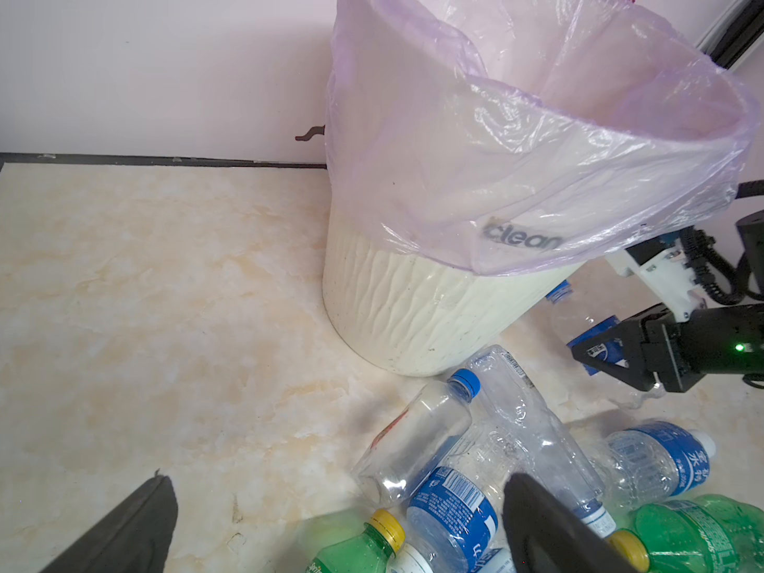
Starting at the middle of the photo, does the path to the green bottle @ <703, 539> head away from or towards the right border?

towards

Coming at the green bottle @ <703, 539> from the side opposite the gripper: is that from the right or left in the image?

right

